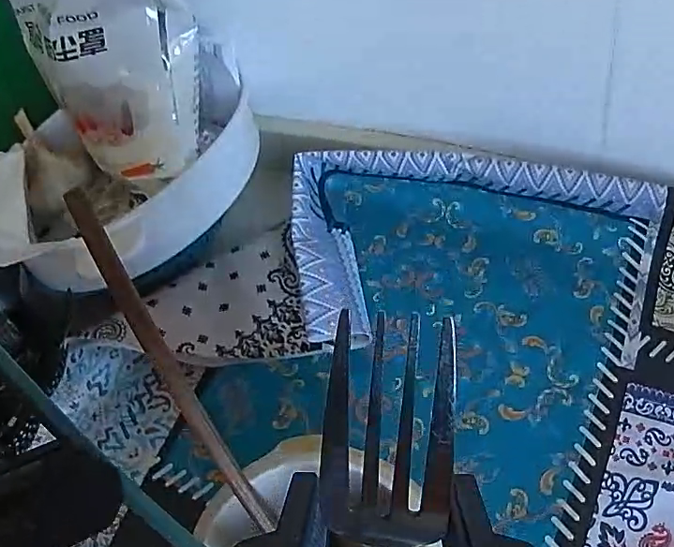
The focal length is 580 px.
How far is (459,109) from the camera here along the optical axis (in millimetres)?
334

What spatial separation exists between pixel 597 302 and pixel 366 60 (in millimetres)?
200

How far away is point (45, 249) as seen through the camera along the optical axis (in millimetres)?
290

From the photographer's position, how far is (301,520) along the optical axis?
96 mm

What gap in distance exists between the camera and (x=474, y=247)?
356 mm

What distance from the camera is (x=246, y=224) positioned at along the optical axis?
0.397 m

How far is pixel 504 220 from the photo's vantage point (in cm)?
35.0

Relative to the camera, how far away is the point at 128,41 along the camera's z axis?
0.257 meters

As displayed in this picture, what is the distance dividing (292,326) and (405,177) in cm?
11.6

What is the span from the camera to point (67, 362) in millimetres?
312

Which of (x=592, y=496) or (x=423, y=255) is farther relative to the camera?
(x=423, y=255)

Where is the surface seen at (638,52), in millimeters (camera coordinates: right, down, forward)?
(146, -115, 245)

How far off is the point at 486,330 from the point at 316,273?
0.101 meters

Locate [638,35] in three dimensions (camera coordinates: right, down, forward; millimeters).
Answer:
(143, -121, 238)

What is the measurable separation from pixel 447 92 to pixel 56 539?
30.5 cm

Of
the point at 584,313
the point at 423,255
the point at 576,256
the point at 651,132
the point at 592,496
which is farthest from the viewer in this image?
the point at 423,255

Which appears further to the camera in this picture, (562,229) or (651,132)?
(562,229)

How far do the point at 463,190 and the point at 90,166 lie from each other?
0.253 m

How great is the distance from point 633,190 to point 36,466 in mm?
301

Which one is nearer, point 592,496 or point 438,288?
point 592,496

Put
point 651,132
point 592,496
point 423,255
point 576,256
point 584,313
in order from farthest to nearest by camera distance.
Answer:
point 423,255 > point 576,256 > point 584,313 > point 651,132 > point 592,496

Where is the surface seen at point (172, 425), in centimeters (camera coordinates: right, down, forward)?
(-9.9, 8.8, 32.4)

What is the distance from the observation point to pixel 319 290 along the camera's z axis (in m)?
0.321
